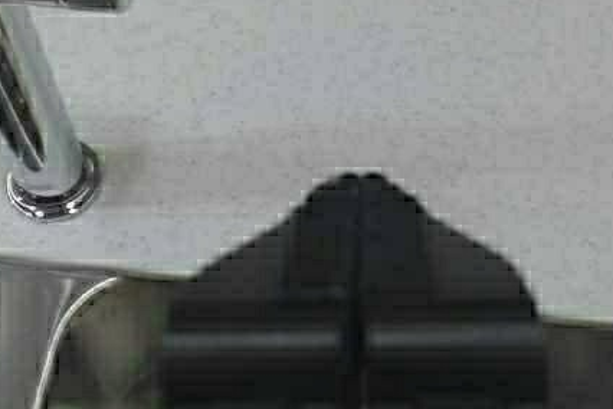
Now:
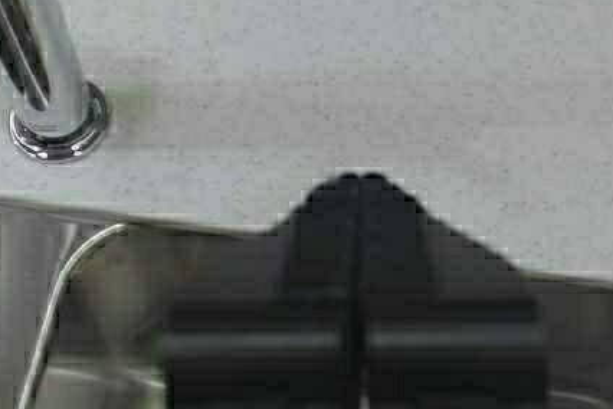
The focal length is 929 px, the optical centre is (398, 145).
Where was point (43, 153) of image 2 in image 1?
[40, 212]
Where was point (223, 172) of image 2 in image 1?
[211, 225]
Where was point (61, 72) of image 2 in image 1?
[52, 132]
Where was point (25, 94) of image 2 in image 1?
[20, 156]
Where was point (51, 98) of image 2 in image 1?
[44, 158]
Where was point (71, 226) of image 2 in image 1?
[68, 282]
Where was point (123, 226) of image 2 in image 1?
[116, 280]
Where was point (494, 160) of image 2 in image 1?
[470, 206]
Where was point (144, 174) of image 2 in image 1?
[136, 230]
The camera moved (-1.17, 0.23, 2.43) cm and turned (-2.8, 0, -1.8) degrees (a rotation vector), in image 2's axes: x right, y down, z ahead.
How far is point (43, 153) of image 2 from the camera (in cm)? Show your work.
Same point in image 1: (40, 212)
Lens distortion: small
Without the rotation = (40, 212) rotated by (2.8, 0, 1.8) degrees = (40, 155)
Shift in x = 40 - 43 = -3 px, too small to triangulate
Depth ≈ 48.0 cm
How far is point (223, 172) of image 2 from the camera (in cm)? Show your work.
Same point in image 1: (211, 225)
Lens distortion: small
Without the rotation = (211, 225) rotated by (2.8, 0, 1.8) degrees = (210, 174)
Shift in x = 210 - 223 = -13 px
Pixels from centre = 210 - 398 = -188 px
Depth = (focal length × move right - pixels from centre × move ahead) / shift = (929 × (-1.17) - (-188) × 2.43) / (-13) = (-1086.93 - (-456.84)) / (-13) = -630.09 / (-13) = 48.5 cm
